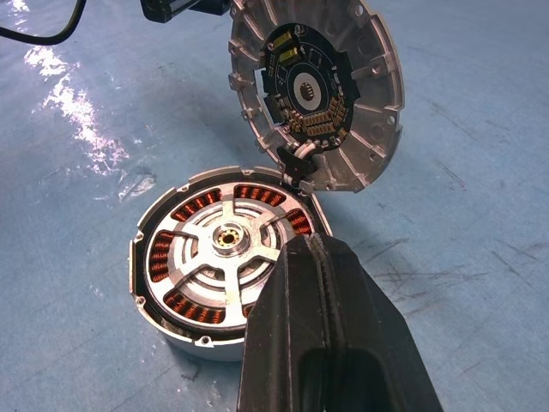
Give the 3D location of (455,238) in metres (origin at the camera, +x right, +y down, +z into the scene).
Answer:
(0.101, 0.016, 0.184)

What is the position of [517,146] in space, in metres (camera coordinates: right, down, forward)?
(0.164, -0.042, 0.222)

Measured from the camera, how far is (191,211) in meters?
0.176

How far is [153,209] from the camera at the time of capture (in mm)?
169

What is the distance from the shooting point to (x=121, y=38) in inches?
14.45

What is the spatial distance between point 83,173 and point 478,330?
0.256 metres

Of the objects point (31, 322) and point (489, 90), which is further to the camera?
point (489, 90)

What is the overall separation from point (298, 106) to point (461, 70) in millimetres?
207

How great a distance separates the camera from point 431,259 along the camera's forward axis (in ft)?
0.581

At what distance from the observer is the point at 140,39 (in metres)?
0.361

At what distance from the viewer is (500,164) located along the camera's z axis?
21.4 centimetres

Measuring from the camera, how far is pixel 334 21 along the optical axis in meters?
0.114

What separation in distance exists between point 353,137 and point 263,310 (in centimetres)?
8.5

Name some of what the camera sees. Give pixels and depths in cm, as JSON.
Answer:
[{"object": "motor housing", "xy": [190, 307], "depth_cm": 14.4}, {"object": "lid", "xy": [369, 102], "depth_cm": 12.0}, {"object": "spoked rotor", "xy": [225, 239], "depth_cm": 16.0}]

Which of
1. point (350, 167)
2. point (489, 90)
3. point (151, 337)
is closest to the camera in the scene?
point (350, 167)

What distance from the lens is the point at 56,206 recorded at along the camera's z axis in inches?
8.59

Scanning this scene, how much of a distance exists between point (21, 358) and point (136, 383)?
0.199ft

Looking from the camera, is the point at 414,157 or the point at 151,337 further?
the point at 414,157
